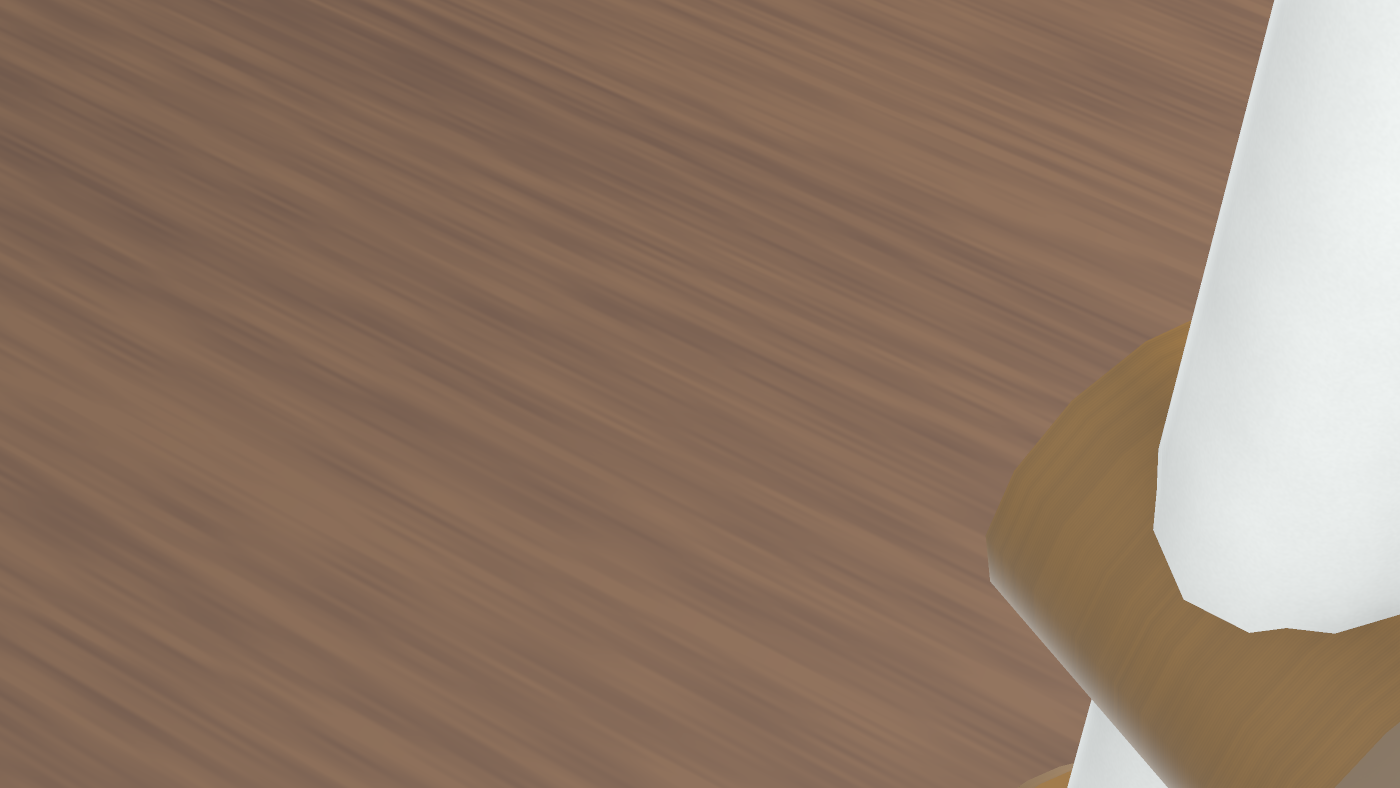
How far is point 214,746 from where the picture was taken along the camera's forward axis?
59.7 centimetres

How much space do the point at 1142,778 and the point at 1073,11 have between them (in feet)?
1.314

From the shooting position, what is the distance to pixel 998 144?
752mm

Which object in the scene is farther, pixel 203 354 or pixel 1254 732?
pixel 203 354

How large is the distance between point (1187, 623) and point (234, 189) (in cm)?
40.1

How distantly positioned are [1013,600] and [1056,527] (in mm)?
29

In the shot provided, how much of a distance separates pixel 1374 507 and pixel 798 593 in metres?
0.276

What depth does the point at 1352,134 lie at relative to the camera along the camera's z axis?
32.6cm

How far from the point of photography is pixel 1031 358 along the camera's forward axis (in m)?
0.693

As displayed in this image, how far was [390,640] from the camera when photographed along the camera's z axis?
620 millimetres

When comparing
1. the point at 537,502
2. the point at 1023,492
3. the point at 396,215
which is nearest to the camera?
the point at 1023,492

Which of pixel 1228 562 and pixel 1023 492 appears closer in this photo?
pixel 1228 562

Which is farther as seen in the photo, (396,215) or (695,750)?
(396,215)

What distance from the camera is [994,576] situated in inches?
17.99

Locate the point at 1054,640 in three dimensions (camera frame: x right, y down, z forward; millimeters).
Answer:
(65, 46, 445)

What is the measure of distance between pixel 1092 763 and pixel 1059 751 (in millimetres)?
135

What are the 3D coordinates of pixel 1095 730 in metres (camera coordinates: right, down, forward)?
(0.077, 0.065, 0.468)

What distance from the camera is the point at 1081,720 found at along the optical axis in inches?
24.04

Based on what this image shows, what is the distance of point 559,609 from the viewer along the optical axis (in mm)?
628

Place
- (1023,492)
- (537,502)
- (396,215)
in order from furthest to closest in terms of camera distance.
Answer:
(396,215), (537,502), (1023,492)

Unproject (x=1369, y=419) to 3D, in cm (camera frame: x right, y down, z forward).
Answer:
(10.0, 0.4, 35.8)

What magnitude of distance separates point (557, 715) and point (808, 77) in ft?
0.837

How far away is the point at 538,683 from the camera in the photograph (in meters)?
0.613
